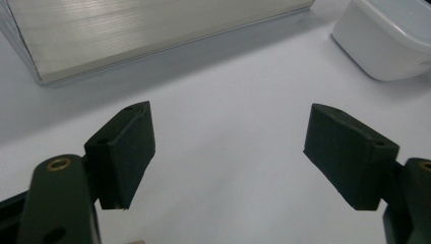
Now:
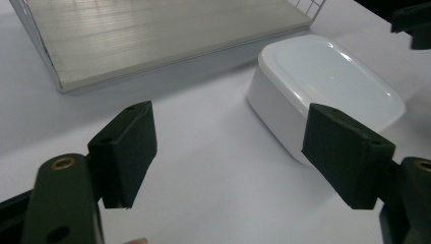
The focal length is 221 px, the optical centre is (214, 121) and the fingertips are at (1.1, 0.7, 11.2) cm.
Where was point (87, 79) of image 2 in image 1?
[69, 70]
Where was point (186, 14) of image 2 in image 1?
out of view
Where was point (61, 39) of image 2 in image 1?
[38, 26]
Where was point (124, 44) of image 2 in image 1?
[109, 30]
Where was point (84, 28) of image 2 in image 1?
[65, 14]
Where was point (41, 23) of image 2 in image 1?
[17, 10]
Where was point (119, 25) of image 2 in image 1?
[105, 10]
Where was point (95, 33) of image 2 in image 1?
[77, 19]
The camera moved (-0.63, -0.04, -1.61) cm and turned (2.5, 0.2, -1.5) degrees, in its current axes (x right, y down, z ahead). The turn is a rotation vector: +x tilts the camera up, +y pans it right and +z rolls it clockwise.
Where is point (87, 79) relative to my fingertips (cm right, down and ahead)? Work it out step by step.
In image 1: (69, 70)
Lens distortion: small, but there's too little parallax to triangulate reliably
Estimated depth ≈ 21.3 cm
Right of the camera = (x − centre x) × depth ÷ focal length = (87 − 214) × 21.3 ÷ 221 = -12.2 cm
Down from the camera = (y − centre y) × depth ÷ focal length = (79 − 121) × 21.3 ÷ 221 = -4.0 cm
Offset = (right, down, depth) − fingertips = (-12.2, -4.0, 21.3) − (1.1, 0.7, 11.2) = (-13.3, -4.7, 10.1) cm
Between the fingers? no
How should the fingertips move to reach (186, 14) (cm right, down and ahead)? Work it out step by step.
In image 1: out of view, so can't triangulate
Estimated depth ≈ 31.6 cm
Right of the camera = (x − centre x) × depth ÷ focal length = (186 − 214) × 31.6 ÷ 221 = -4.0 cm
Down from the camera = (y − centre y) × depth ÷ focal length = (14 − 121) × 31.6 ÷ 221 = -15.3 cm
Offset = (right, down, depth) − fingertips = (-4.0, -15.3, 31.6) − (1.1, 0.7, 11.2) = (-5.1, -16.0, 20.4) cm
Between the fingers? no
